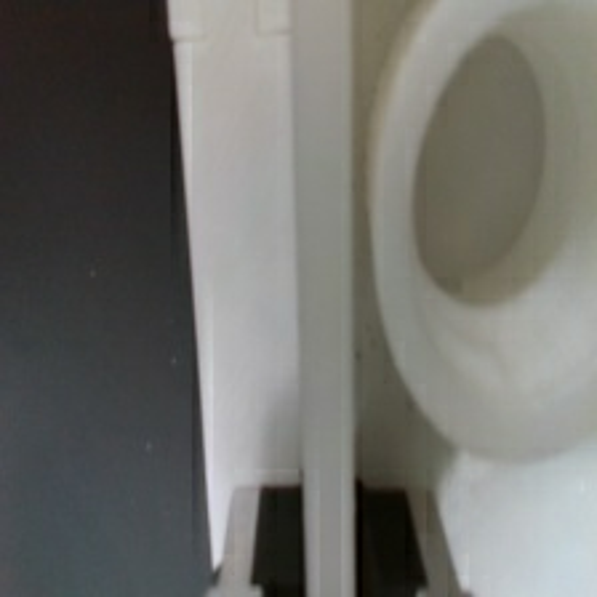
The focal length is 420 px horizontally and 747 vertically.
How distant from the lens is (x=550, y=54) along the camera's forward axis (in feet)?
0.226

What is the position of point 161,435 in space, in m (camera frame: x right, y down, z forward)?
(-0.041, 0.023, 0.123)

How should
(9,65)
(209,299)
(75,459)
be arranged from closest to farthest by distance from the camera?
1. (209,299)
2. (9,65)
3. (75,459)

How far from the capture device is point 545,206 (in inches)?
2.94

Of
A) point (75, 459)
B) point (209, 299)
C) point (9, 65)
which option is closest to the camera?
point (209, 299)

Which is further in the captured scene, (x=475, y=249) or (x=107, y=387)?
(x=107, y=387)

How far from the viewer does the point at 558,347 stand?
73mm

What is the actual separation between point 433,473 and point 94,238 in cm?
9.3

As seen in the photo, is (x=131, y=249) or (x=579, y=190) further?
(x=131, y=249)

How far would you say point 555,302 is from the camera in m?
0.074

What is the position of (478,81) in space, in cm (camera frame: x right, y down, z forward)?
(3.0, -2.0, 7.2)

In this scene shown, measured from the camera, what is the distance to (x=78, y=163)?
11.2 cm

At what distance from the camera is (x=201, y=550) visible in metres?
0.127

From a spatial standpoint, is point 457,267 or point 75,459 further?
point 75,459

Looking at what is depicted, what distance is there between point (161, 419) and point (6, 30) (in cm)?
7.0

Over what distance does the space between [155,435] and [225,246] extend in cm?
6.8

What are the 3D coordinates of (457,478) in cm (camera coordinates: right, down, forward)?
(3.1, 2.1, 8.4)

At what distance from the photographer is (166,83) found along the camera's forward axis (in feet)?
0.336

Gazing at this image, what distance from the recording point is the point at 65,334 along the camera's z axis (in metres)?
0.124

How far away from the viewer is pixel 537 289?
7.6cm

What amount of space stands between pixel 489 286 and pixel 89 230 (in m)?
0.100

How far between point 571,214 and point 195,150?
0.065m

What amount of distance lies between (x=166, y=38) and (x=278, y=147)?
4.6cm
